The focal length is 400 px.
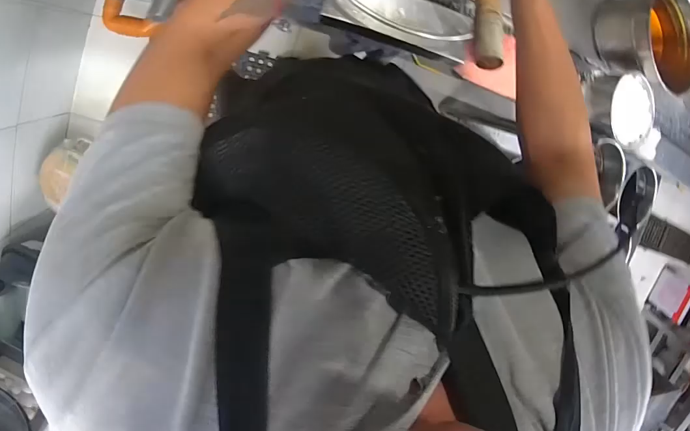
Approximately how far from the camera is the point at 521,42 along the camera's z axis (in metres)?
0.391

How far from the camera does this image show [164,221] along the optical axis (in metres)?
0.204

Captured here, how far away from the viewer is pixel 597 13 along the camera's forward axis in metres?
0.719

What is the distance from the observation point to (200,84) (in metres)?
0.282

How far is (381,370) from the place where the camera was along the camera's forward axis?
0.185 meters

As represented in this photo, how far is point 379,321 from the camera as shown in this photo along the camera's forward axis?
0.684 feet

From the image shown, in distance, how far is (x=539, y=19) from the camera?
1.197 ft

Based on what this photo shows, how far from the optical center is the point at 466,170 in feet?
0.829
